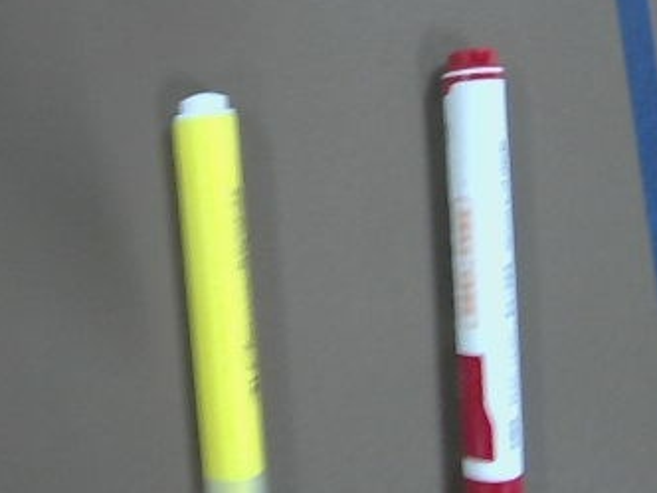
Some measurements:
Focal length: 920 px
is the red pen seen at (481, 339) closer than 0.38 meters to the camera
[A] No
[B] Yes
B
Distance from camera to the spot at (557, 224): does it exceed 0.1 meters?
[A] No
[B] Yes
B
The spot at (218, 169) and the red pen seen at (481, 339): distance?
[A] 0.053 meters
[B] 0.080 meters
B
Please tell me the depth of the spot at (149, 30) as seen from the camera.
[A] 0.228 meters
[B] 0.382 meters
A
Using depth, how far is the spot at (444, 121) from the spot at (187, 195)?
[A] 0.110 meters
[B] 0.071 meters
B
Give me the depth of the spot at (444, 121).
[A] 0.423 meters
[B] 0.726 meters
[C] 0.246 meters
C
